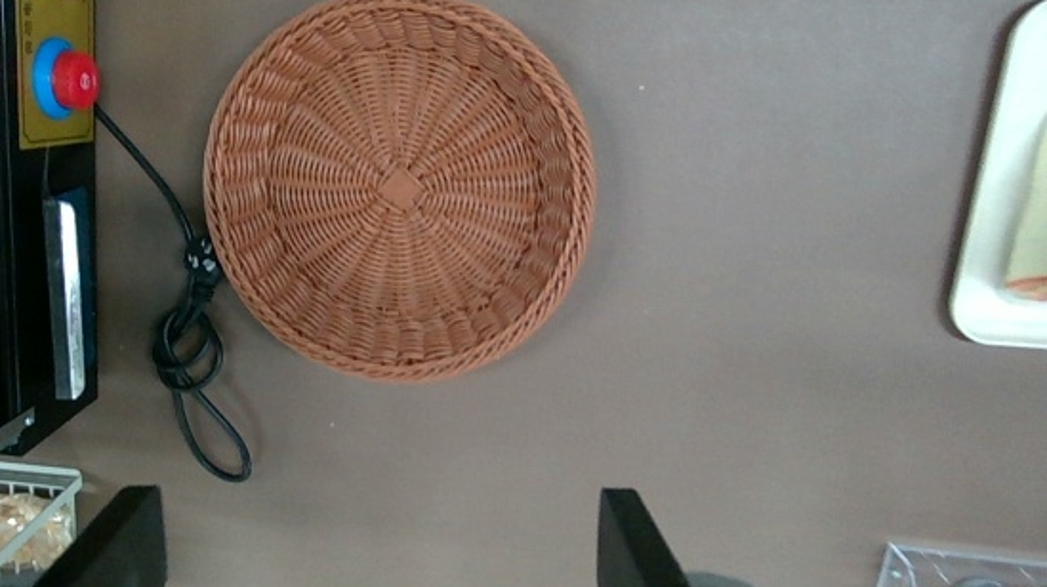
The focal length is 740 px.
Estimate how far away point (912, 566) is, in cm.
64.4
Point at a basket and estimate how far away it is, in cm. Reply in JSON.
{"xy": [401, 157], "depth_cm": 58.1}
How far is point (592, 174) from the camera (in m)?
0.535
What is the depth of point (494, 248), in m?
0.594
